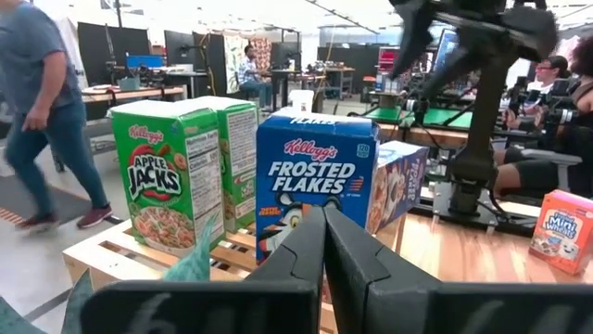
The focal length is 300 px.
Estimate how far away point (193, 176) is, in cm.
22.9
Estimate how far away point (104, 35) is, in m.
4.209
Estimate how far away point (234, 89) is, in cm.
524.2
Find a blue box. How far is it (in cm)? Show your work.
Position in the image: (318, 147)
Edge pixels: (256, 185), (371, 187)
Size in the image = √((371 - 256)² + (187 - 185)²) = 115 px
True size ≈ 7.4 cm
Depth = focal length · true size / size in the image = 300 · 7.4 / 115 = 19.3 cm
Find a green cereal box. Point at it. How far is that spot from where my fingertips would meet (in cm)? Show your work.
Where the fingertips would meet: pixel (326, 221), depth ≈ 11.0 cm
Green cereal box: pixel (165, 131), depth ≈ 22.1 cm
Ahead = object depth - fingertip depth = 22.1 - 11.0 = 11.1 cm
Right of the fingertips ≈ -10.9 cm
Down from the fingertips ≈ -4.7 cm
Distance = √(ahead² + right² + down²) = √(11.1² + (-10.9)² + (-4.7)²) = 16.3 cm
